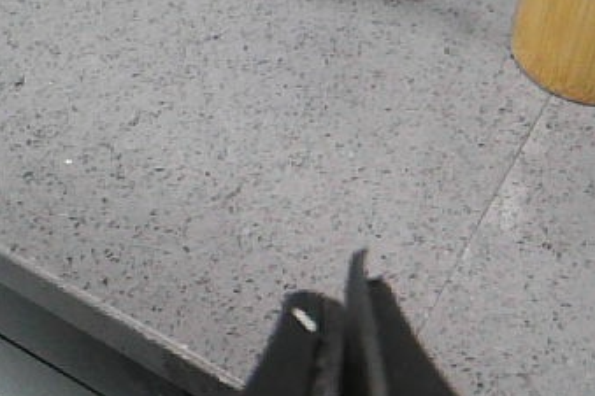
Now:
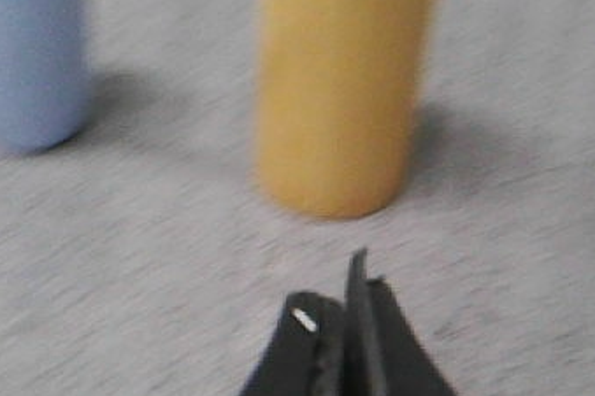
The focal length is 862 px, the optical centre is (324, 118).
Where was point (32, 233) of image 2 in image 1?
[300, 72]
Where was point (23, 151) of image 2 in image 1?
out of view
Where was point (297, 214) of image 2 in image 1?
[557, 91]
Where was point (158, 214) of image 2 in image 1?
[418, 70]
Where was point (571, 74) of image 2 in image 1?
out of view
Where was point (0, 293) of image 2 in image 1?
[272, 127]
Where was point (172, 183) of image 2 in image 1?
[433, 38]
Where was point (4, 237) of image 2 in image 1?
[275, 71]
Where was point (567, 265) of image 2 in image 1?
out of view
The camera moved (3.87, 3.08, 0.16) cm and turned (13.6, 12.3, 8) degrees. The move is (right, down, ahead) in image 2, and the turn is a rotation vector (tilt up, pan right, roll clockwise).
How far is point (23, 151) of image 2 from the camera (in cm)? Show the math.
In image 1: out of view, so can't triangulate
Depth ≈ 45.5 cm
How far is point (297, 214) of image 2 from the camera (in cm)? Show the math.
In image 1: (557, 91)
Lens distortion: small
Corrected for the turn = (557, 91) rotated by (-13.6, -12.3, -8) degrees = (377, 277)
Parallax in x = 377 − 297 = 80 px
Pixels from centre = 377 − 324 = 53 px
Depth = (focal length × move right − pixels from centre × move ahead) ÷ parallax = (862 × 3.87 − 53 × 0.16) ÷ 80 = (3335.94 − 8.48) ÷ 80 = 3327.46 ÷ 80 = 41.6 cm
